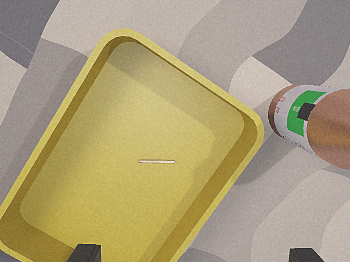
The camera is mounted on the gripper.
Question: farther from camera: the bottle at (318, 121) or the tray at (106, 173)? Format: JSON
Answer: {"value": "tray"}

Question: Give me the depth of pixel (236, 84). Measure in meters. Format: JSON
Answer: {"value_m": 0.263}

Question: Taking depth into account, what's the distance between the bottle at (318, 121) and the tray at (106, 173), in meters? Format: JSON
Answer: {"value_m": 0.178}

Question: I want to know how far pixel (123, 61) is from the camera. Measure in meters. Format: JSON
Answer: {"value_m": 0.252}

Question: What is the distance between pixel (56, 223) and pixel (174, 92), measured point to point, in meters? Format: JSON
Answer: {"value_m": 0.164}

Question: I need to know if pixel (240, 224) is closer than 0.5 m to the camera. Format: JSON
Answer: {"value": true}

